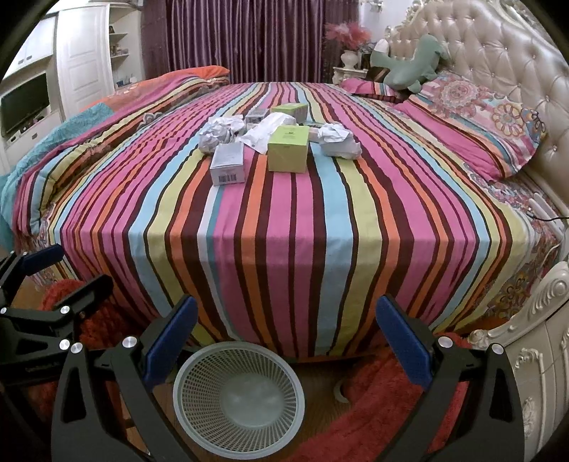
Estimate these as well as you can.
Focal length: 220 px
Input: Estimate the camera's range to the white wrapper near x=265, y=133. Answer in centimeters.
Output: Roughly 37.4 cm
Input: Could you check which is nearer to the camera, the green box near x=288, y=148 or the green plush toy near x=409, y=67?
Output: The green box
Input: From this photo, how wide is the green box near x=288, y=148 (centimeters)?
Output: Roughly 5.7 cm
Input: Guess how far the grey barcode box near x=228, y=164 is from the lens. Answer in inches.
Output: Roughly 10.9 in
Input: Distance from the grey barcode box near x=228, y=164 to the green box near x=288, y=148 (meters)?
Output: Roughly 0.086 m
